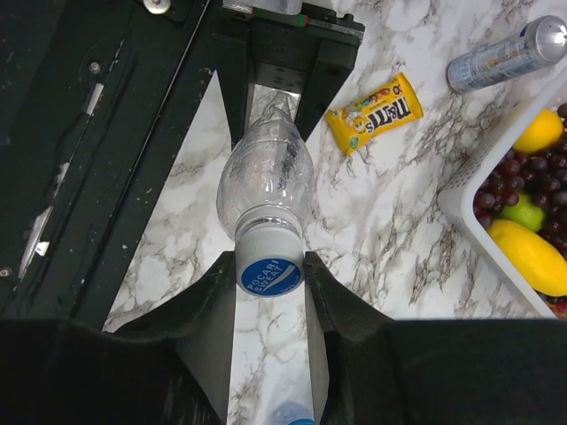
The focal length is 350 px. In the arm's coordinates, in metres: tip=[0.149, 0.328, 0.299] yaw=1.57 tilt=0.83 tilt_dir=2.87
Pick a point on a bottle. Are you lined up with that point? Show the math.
Bottle: at (264, 192)
Going straight down, the gripper lands at: (271, 260)
Error right in the picture: about 0.005 m, ignoring height (the point only appears left of the landing spot because of the viewpoint)
Error up in the picture: about 0.028 m
Picture right, in the arm's axes = (cos(yaw), sin(yaw)) = (cos(1.57), sin(1.57)) = (0.001, 1.000)
Picture up, in the arm's axes = (-sin(yaw), cos(yaw)) = (-1.000, 0.001)
Move = error right * picture right + error up * picture up = 0.005 * (0.001, 1.000) + 0.028 * (-1.000, 0.001) = (-0.028, 0.005) m
Goal = tip + move = (0.149, 0.328) + (-0.028, 0.005) = (0.121, 0.333) m
Length of the move = sqrt((-0.028)^2 + 0.005^2) = 0.028 m
Lined up (within 0.02 m)? 0.028 >= 0.02, so no
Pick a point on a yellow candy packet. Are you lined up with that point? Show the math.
Yellow candy packet: at (392, 105)
Going straight down, the gripper lands at: (271, 260)
Error right in the picture: about 0.227 m
Error up in the picture: about 0.135 m
Picture right, in the arm's axes = (cos(yaw), sin(yaw)) = (cos(1.57), sin(1.57)) = (0.001, 1.000)
Picture up, in the arm's axes = (-sin(yaw), cos(yaw)) = (-1.000, 0.001)
Move = error right * picture right + error up * picture up = 0.227 * (0.001, 1.000) + 0.135 * (-1.000, 0.001) = (-0.135, 0.227) m
Goal = tip + move = (0.149, 0.328) + (-0.135, 0.227) = (0.014, 0.555) m
Length of the move = sqrt((-0.135)^2 + 0.227^2) = 0.264 m
Lined up (within 0.02 m)? 0.264 >= 0.02, so no
